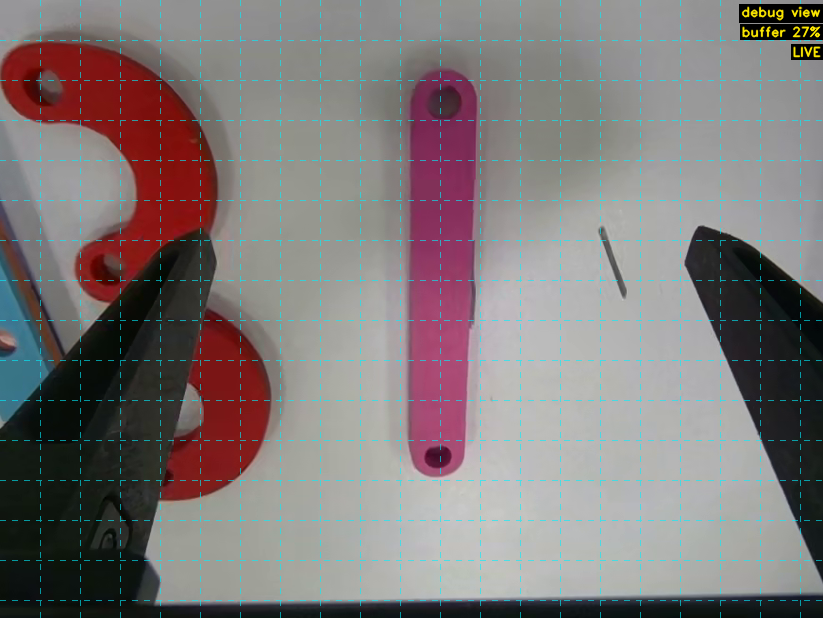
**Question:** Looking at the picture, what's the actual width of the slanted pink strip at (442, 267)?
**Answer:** 1.9 cm

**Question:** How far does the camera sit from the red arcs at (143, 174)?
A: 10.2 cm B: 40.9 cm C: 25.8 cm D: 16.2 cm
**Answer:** D

